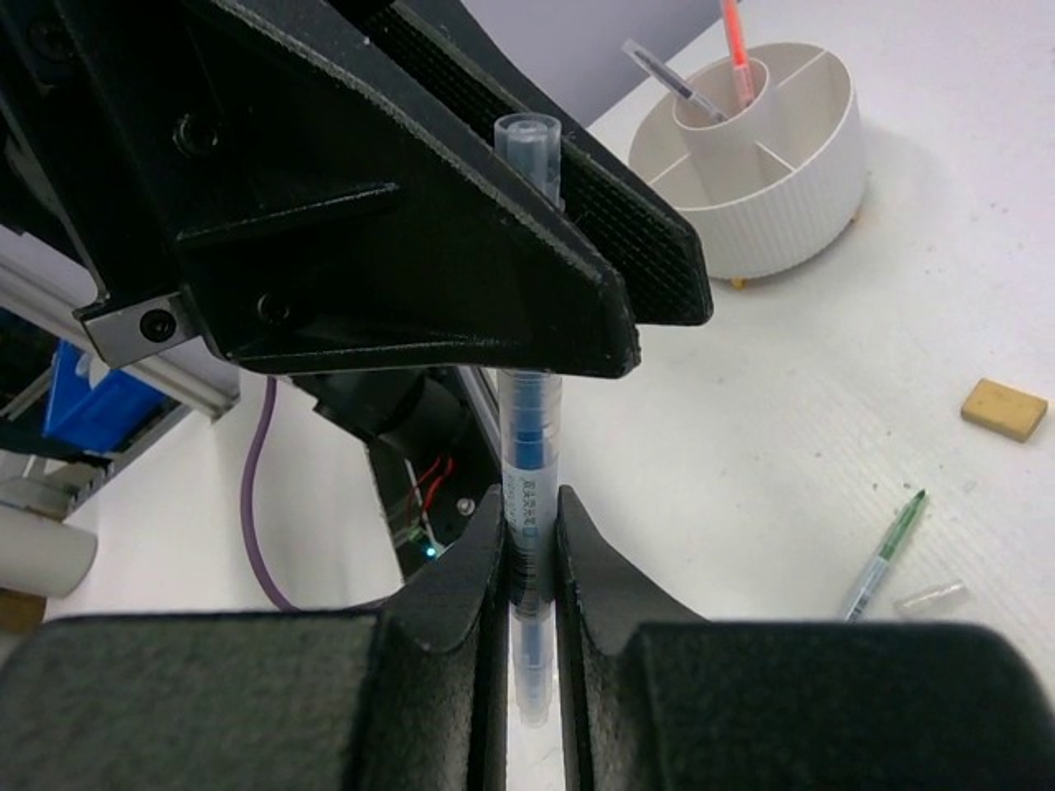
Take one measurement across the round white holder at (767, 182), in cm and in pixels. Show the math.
Actual size ~ 14.0 cm
Opposite edges: (703, 70), (830, 241)
Apparent size = sqrt((830 - 703)**2 + (241 - 70)**2) = 213 px
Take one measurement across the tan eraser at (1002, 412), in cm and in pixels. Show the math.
Actual size ~ 2.4 cm
Opposite edges: (995, 430), (1012, 389)
Apparent size = sqrt((1012 - 995)**2 + (430 - 389)**2) = 44 px
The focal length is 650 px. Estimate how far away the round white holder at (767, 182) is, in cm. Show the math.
Distance = focal length * actual size / apparent size = 650 * 14.0 / 213 = 42.7 cm
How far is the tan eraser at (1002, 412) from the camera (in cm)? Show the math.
Distance = focal length * actual size / apparent size = 650 * 2.4 / 44 = 35.5 cm
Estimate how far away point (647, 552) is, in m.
0.412
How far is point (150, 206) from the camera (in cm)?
10.4
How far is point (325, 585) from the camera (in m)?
0.543
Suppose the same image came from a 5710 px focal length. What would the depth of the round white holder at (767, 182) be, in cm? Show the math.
Distance = focal length * actual size / apparent size = 5710 * 14.0 / 213 = 375.3 cm
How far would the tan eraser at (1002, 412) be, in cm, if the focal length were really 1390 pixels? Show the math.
Distance = focal length * actual size / apparent size = 1390 * 2.4 / 44 = 75.8 cm
